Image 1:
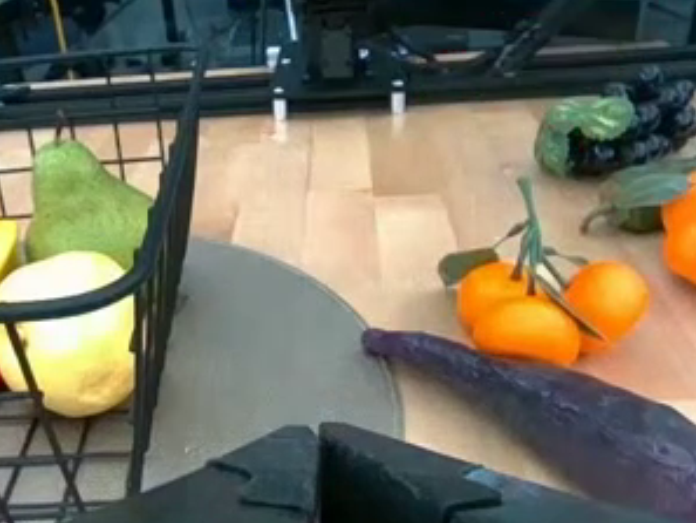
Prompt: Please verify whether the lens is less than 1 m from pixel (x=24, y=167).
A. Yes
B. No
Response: A. Yes

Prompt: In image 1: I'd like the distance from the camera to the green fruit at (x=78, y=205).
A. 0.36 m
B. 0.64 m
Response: A. 0.36 m

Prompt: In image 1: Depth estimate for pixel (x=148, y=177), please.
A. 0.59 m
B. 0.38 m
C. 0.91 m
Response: A. 0.59 m

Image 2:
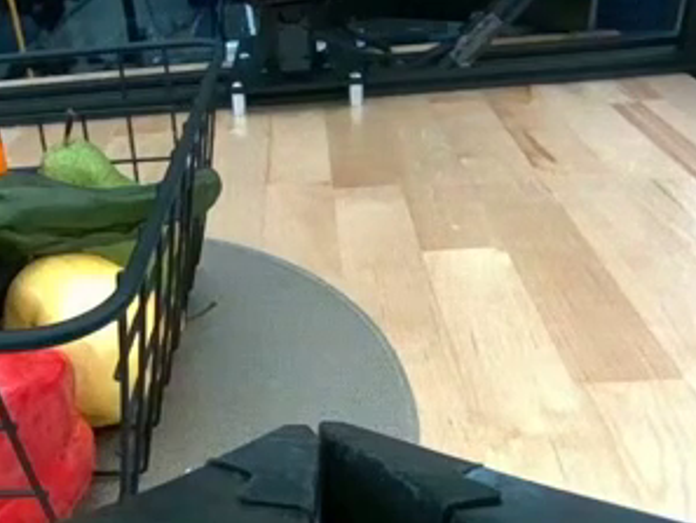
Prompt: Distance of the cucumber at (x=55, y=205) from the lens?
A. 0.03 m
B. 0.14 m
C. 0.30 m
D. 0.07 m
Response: C. 0.30 m

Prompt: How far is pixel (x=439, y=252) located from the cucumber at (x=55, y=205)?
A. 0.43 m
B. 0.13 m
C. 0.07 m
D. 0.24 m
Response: D. 0.24 m

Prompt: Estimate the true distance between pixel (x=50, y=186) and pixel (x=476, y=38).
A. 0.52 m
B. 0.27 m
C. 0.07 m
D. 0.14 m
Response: A. 0.52 m

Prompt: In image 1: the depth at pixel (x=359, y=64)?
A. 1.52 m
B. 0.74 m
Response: B. 0.74 m

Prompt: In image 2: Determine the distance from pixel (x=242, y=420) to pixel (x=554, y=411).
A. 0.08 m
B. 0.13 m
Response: B. 0.13 m

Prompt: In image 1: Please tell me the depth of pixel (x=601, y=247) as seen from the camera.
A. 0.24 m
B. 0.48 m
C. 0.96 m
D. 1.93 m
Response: B. 0.48 m

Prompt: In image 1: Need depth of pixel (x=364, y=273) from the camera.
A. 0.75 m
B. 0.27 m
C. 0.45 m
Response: C. 0.45 m

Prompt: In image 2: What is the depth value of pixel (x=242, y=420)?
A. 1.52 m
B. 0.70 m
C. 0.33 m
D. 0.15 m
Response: C. 0.33 m

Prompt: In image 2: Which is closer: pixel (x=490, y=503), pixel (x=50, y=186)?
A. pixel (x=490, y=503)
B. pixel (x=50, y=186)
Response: A. pixel (x=490, y=503)

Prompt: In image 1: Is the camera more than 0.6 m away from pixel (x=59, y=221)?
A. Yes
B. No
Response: B. No

